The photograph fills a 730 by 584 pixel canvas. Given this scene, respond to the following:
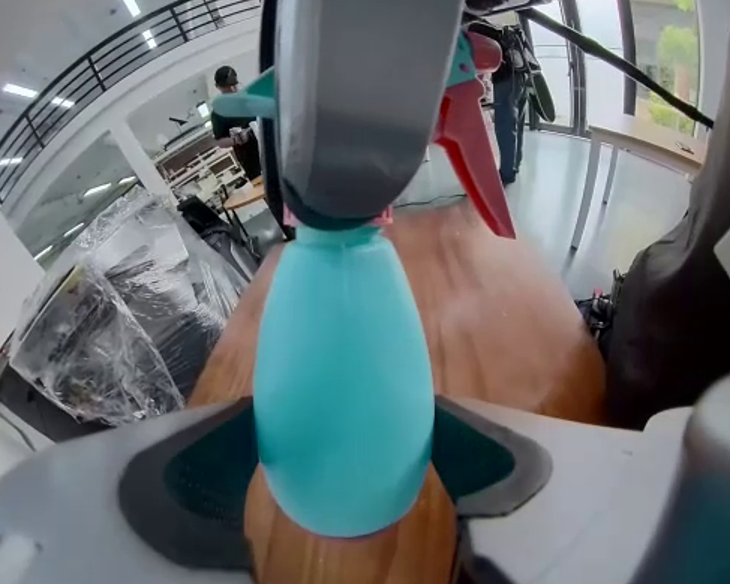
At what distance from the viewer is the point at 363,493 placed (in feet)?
0.186

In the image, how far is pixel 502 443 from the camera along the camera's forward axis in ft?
0.152

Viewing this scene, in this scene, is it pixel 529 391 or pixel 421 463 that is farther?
pixel 529 391

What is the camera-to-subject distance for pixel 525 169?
198.8 cm

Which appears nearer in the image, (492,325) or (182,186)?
(492,325)

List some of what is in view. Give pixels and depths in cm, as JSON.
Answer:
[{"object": "turquoise plastic spray bottle", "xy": [345, 391], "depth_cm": 5.6}]

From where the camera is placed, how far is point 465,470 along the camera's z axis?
0.058 m

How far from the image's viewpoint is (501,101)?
4.511ft

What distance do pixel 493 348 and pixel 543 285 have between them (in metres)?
0.132

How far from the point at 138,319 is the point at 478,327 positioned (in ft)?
2.063

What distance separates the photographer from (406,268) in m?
0.389

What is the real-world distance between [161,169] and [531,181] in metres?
4.797

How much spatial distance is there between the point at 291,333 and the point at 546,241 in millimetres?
1775

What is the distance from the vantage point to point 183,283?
0.446m

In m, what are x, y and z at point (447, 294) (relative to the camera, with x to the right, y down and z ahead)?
(0.121, 0.003, 0.327)

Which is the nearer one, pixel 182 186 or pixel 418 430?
pixel 418 430

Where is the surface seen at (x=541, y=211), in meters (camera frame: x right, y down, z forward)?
(1.386, -0.611, 1.494)

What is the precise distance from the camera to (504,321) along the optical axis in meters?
0.270
